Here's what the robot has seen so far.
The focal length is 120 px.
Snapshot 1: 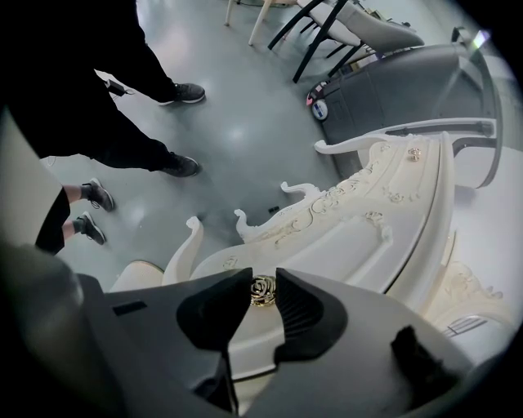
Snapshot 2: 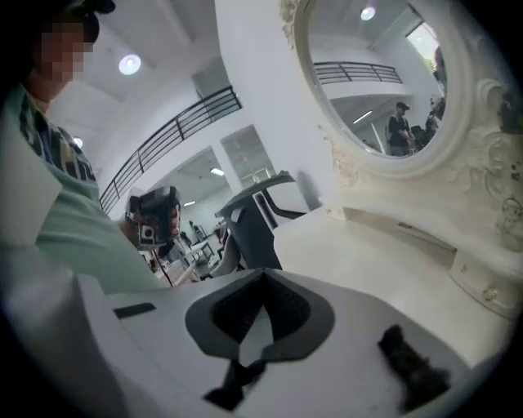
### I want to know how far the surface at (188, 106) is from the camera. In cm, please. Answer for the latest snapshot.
245.3 cm.

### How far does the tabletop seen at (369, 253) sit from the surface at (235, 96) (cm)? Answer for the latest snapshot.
368.4 cm.

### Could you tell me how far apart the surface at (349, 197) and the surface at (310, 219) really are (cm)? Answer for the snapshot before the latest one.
9.6 cm.

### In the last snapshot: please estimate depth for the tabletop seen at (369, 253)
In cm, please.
26.9 cm.

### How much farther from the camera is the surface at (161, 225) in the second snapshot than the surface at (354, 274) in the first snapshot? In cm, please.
10.1 cm.

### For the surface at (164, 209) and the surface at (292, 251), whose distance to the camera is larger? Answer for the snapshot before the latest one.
The surface at (164, 209).

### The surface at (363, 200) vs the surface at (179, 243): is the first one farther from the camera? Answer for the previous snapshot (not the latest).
No.

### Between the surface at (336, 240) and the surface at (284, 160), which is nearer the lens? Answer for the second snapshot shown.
The surface at (336, 240).

